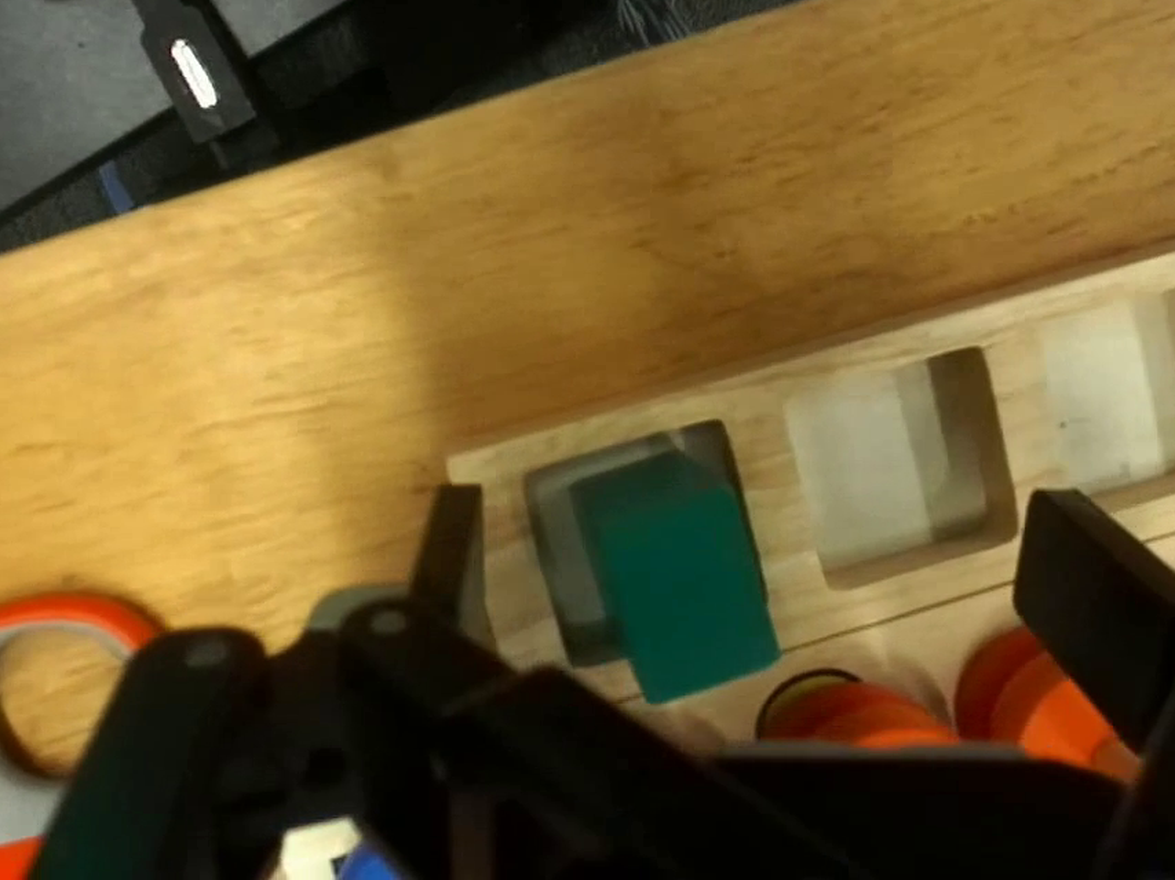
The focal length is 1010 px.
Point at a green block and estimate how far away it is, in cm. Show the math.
Location: (694, 592)
Opposite edges: (642, 461), (715, 685)
Apparent size = √((715 - 642)² + (685 - 461)²) = 236 px
Actual size ≈ 4.0 cm
Depth = focal length × actual size / apparent size = 1010 × 4.0 / 236 = 17.1 cm
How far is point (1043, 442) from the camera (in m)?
0.19
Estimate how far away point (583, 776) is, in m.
0.08
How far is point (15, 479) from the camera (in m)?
0.18
